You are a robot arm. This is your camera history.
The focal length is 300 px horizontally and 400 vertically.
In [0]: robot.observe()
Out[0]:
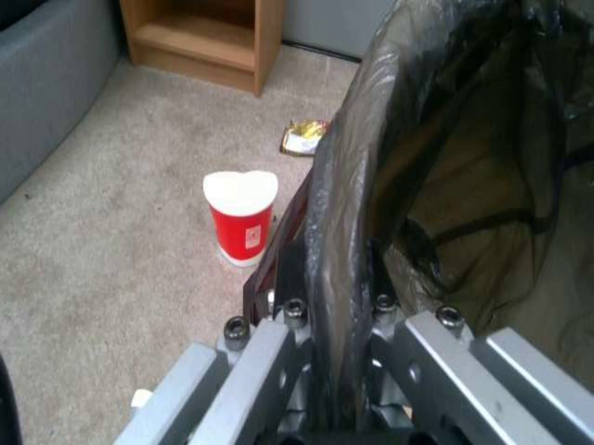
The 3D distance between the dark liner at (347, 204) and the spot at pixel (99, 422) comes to 45.9 cm.
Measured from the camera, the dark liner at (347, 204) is 10.8 cm away.
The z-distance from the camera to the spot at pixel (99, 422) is 40.7 cm.
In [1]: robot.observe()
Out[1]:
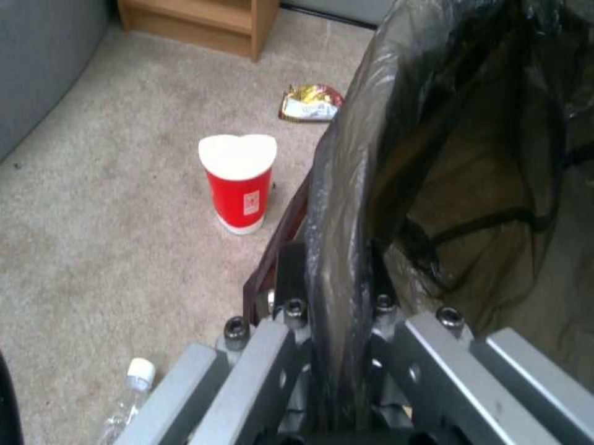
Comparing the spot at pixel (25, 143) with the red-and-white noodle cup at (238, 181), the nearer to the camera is the red-and-white noodle cup at (238, 181).
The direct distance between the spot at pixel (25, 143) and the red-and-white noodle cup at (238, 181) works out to 45.7 cm.
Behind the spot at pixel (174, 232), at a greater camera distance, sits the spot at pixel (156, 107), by 16.1 cm.
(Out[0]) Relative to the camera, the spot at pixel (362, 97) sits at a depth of 11.7 cm.
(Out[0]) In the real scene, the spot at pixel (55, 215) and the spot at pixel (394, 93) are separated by 66.3 cm, point to point.
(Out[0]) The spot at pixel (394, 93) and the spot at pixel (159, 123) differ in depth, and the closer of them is the spot at pixel (394, 93).
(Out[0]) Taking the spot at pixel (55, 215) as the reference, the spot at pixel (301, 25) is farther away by 49.2 cm.
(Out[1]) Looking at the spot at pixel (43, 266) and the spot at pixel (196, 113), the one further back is the spot at pixel (196, 113).
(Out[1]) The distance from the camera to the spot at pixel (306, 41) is 94.8 cm.
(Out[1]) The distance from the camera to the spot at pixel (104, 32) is 79.1 cm.
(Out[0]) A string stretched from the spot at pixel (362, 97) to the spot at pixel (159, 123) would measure 75.4 cm.
